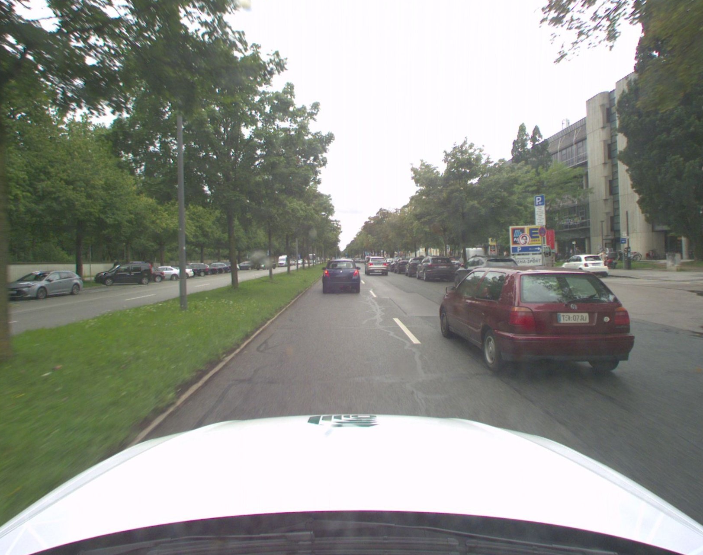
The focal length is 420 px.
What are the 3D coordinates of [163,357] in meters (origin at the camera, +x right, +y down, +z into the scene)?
(-2.49, 1.04, 5.49)

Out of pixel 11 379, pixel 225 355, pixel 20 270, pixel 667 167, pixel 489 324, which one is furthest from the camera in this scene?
pixel 20 270

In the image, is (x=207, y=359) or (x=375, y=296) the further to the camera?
(x=375, y=296)

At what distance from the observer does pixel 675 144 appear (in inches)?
1114

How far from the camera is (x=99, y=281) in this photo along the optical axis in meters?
32.1

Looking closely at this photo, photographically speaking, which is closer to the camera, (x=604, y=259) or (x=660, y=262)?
(x=604, y=259)

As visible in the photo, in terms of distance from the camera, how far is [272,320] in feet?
33.1

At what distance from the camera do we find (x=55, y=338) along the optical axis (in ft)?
22.8

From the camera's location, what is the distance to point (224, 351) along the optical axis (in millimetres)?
6412

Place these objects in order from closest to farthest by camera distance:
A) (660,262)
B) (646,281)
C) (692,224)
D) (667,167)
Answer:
(646,281), (667,167), (692,224), (660,262)

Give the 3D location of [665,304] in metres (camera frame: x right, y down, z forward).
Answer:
(9.76, 0.80, 13.56)

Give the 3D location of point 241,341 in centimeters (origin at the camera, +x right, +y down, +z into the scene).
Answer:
(-191, 108, 720)

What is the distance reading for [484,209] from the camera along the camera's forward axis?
78.9 ft

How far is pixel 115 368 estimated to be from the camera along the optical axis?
494 cm

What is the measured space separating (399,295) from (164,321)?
1036cm

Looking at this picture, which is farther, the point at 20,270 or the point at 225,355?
the point at 20,270

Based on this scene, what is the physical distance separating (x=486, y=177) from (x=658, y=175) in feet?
39.5

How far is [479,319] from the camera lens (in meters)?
6.06

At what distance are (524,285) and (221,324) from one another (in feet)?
18.2

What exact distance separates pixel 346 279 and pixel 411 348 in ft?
35.0

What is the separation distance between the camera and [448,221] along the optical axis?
1176 inches

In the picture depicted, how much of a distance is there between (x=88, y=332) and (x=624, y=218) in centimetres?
5448

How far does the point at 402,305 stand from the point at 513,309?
810 centimetres
